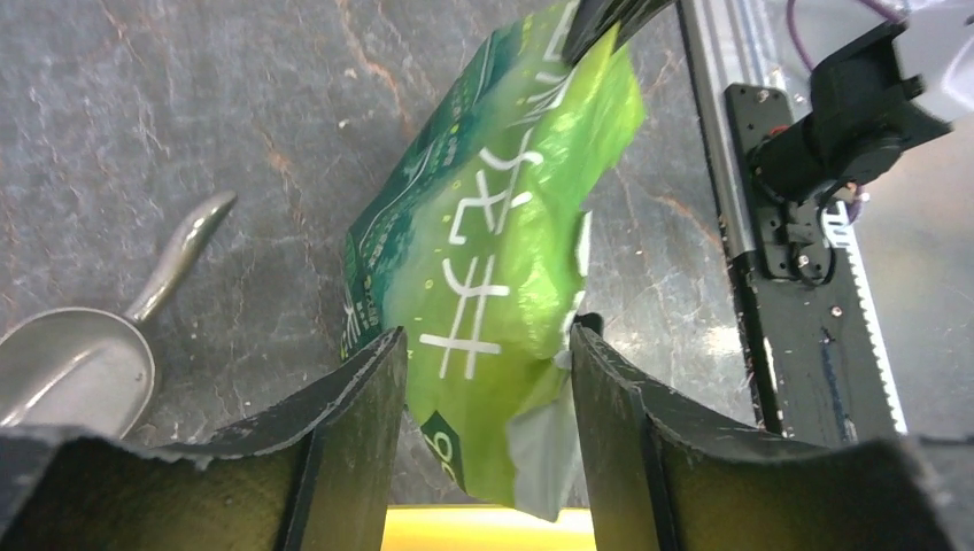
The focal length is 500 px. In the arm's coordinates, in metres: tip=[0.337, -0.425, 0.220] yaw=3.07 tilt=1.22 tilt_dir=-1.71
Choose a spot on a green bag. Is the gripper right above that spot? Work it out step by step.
Green bag: at (468, 241)
Where the gripper would land: (482, 345)
Gap right in the picture: about -0.005 m
Gap up in the picture: about 0.040 m
Picture right, in the arm's axes = (cos(yaw), sin(yaw)) = (cos(3.07), sin(3.07)) = (-0.997, 0.072)
Picture up, in the arm's axes = (-sin(yaw), cos(yaw)) = (-0.072, -0.997)
Move = gap right * picture right + gap up * picture up = -0.005 * (-0.997, 0.072) + 0.040 * (-0.072, -0.997) = (0.002, -0.040) m
Target = tip + move = (0.337, -0.425) + (0.002, -0.040) = (0.339, -0.465) m
Length of the move = sqrt(0.002^2 + (-0.040)^2) = 0.040 m
Lined up (within 0.02 m)? 0.040 >= 0.02, so no
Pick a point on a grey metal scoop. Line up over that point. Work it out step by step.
Grey metal scoop: at (79, 375)
Where the gripper would land: (482, 345)
Gap right in the picture: about -0.208 m
Gap up in the picture: about 0.008 m (measured parallel to the ground, though from here the point appears below the landing spot)
Picture right, in the arm's axes = (cos(yaw), sin(yaw)) = (cos(3.07), sin(3.07)) = (-0.997, 0.072)
Picture up, in the arm's axes = (-sin(yaw), cos(yaw)) = (-0.072, -0.997)
Move = gap right * picture right + gap up * picture up = -0.208 * (-0.997, 0.072) + 0.008 * (-0.072, -0.997) = (0.207, -0.023) m
Target = tip + move = (0.337, -0.425) + (0.207, -0.023) = (0.544, -0.448) m
Length of the move = sqrt(0.207^2 + (-0.023)^2) = 0.208 m
Lined up before the move (within 0.02 m)? 0.208 >= 0.02, so no
